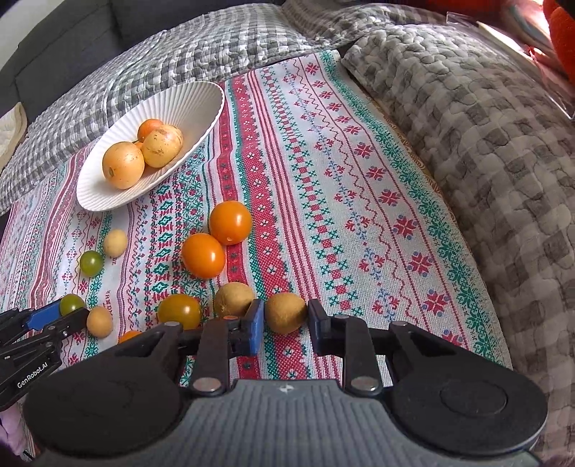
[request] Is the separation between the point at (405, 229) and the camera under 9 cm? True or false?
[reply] false
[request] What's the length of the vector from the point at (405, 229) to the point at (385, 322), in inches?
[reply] 2.6 in
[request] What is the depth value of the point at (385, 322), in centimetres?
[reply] 15.3 cm
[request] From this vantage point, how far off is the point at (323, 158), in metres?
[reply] 0.225 m
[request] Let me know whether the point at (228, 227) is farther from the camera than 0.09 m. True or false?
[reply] true
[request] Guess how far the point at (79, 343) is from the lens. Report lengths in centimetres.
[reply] 19.2 cm
